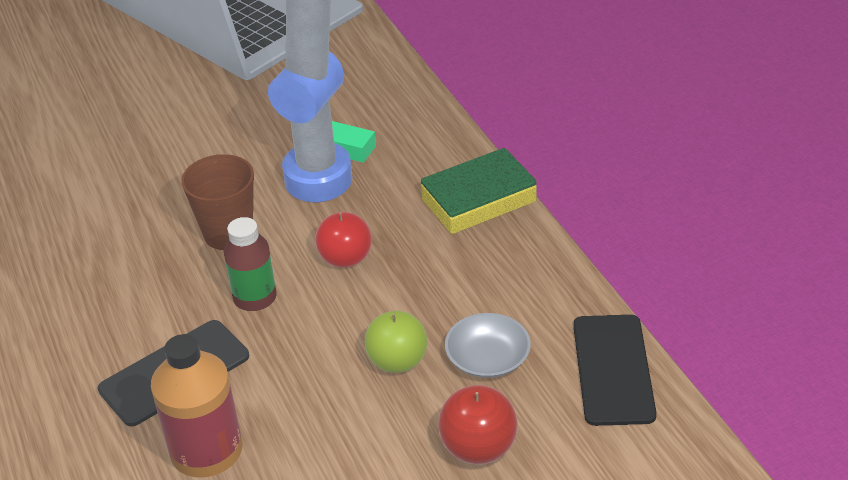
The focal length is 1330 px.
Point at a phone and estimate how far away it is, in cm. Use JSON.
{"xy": [613, 370], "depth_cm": 131.0}
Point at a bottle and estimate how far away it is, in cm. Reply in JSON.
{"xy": [196, 409], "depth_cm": 118.2}
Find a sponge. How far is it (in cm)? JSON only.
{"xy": [478, 190], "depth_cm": 148.7}
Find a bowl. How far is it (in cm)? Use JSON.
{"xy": [487, 345], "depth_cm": 134.8}
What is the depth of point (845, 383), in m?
2.121
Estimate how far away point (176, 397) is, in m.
1.179
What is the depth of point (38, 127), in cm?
166.3
